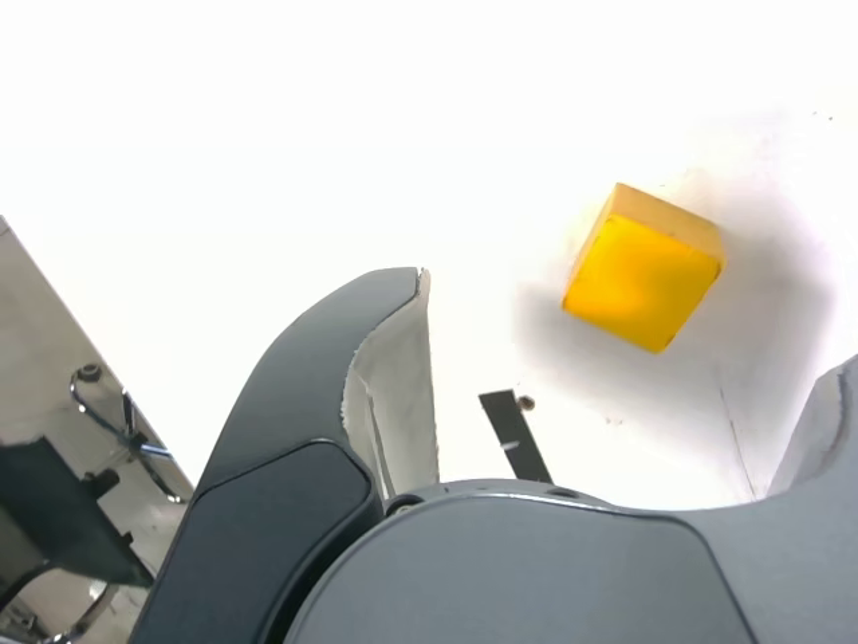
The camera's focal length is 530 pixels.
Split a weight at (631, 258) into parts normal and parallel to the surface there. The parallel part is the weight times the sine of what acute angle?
1 deg
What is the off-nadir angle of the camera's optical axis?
36 deg
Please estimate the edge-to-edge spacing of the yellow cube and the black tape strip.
8.4 centimeters
